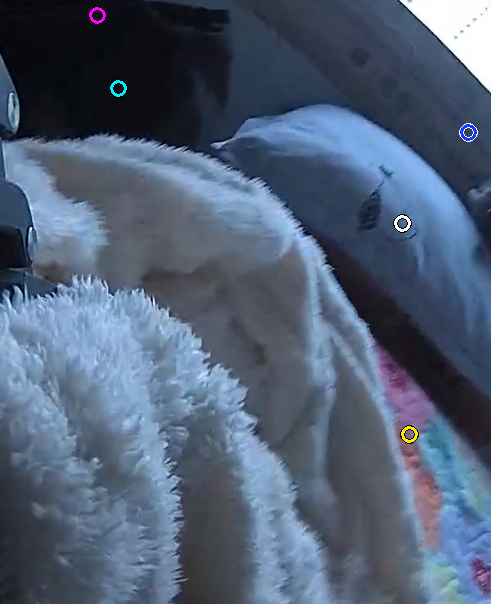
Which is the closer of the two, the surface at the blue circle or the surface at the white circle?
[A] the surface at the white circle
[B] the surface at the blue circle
A
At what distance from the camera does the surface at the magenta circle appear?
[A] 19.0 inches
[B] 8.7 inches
A
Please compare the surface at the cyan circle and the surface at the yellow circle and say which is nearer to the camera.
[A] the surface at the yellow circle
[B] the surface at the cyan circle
B
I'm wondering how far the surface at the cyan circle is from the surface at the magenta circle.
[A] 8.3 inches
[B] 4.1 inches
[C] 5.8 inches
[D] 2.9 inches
D
